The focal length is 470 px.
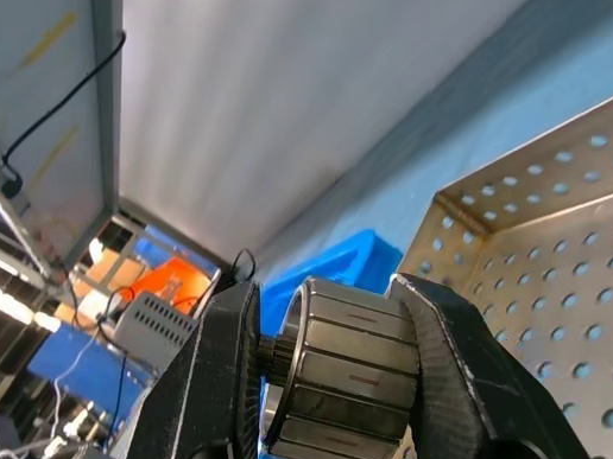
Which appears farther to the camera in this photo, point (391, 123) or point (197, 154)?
point (197, 154)

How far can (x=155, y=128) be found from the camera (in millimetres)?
913

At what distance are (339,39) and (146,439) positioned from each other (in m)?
0.561

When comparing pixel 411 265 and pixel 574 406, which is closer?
pixel 574 406

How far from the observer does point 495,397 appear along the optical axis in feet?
0.208

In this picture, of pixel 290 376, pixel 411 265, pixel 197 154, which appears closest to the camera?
pixel 290 376

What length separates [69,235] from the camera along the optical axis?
3.570ft

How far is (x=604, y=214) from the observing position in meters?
0.200

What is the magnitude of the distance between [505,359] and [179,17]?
67.4 cm

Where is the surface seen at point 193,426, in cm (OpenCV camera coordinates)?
(-1.4, 2.5, 5.8)

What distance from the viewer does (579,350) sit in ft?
0.556

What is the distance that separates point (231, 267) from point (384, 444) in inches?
49.78

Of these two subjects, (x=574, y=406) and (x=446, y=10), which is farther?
(x=446, y=10)

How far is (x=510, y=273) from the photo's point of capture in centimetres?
23.0

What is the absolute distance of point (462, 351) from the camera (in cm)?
7.0

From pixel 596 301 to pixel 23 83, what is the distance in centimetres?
62.5

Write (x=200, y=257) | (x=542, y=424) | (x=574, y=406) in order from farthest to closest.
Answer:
1. (x=200, y=257)
2. (x=574, y=406)
3. (x=542, y=424)

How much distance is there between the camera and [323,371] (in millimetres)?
83

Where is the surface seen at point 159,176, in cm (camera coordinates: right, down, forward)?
(-34.1, -12.4, 107.8)

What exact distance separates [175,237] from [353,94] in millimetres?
855

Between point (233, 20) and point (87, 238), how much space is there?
850 mm

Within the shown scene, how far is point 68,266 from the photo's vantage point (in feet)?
3.784

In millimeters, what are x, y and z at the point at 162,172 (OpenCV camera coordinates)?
(-330, -130, 1063)
